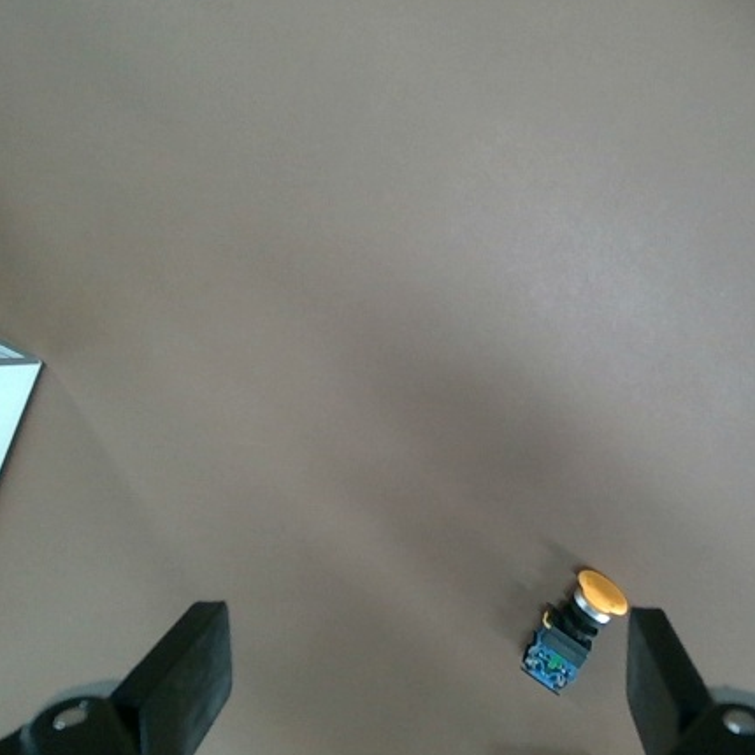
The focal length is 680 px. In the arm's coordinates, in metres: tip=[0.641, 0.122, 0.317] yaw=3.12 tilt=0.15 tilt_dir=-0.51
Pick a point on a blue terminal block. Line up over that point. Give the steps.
Blue terminal block: at (555, 655)
Going straight down, the gripper lands at: (523, 440)
Gap right in the picture ≈ 0.022 m
Gap up in the picture ≈ -0.144 m
Picture right, in the arm's axes = (cos(yaw), sin(yaw)) = (cos(3.12), sin(3.12)) = (-1.000, 0.022)
Picture up, in the arm's axes = (-sin(yaw), cos(yaw)) = (-0.022, -1.000)
Move = gap right × picture right + gap up × picture up = 0.022 × (-1.000, 0.022) + (-0.144) × (-0.022, -1.000) = (-0.019, 0.144) m
Goal = tip + move = (0.641, 0.122) + (-0.019, 0.144) = (0.622, 0.266) m
Length of the move = √((-0.019)² + 0.144²) = 0.145 m
Lined up to begin with (within 0.02 m)? 0.145 ≥ 0.02, so no
